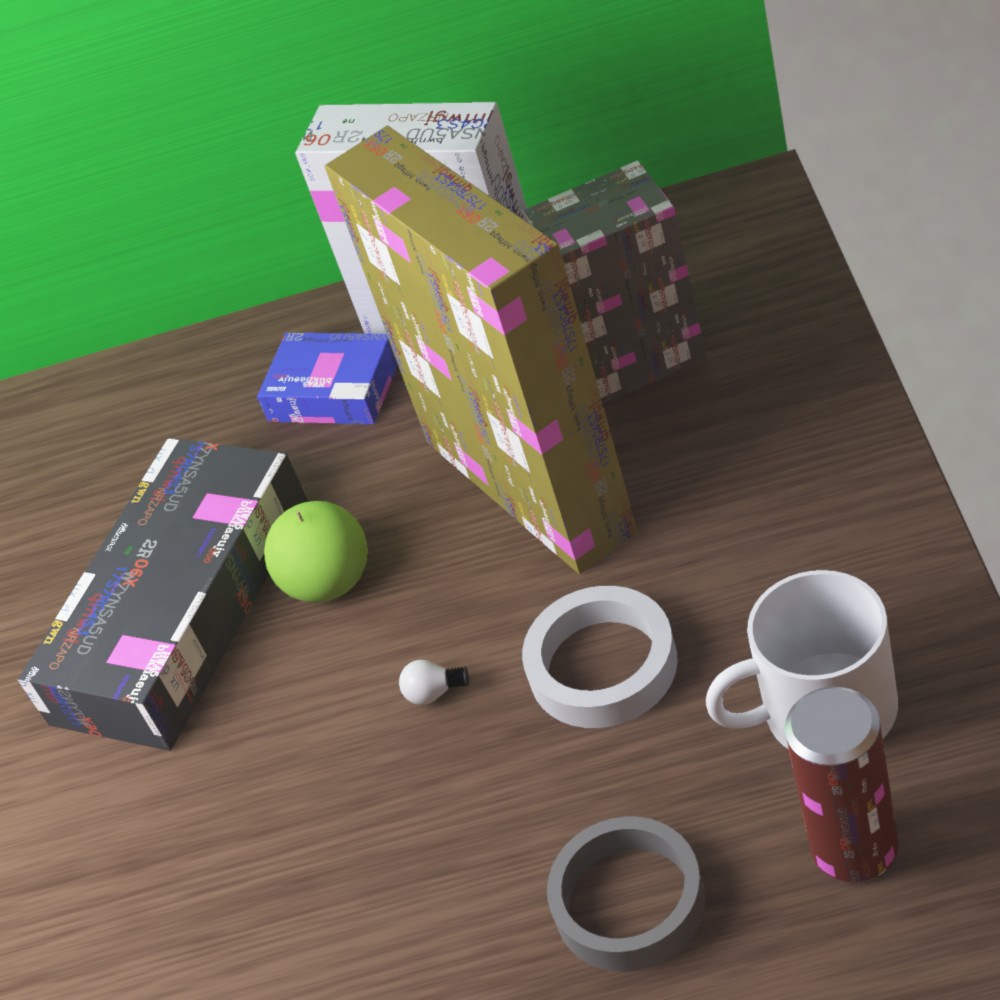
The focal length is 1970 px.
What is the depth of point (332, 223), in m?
1.515
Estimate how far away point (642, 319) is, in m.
1.463
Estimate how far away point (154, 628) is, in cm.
137.8
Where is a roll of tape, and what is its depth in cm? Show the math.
Pixel: (618, 696)
Edges: (527, 676), (672, 637)
Apparent size = sqrt((672 - 527)^2 + (676 - 637)^2) = 150 px
Real size ≈ 10.0 cm
Depth = focal length * real size / apparent size = 1970 * 10.0 / 150 = 131.3 cm
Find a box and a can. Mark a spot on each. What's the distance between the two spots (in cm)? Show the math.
Box: pixel (163, 594), depth ≈ 139.8 cm
Can: pixel (843, 783), depth ≈ 110.2 cm
Gap across the image ≈ 44.1 cm
Depth gap = 139.8 - 110.2 = 29.6 cm
Straight-line distance = sqrt(gap across the image^2 + depth gap^2) = sqrt(44.1^2 + 29.6^2) = 53.1 cm
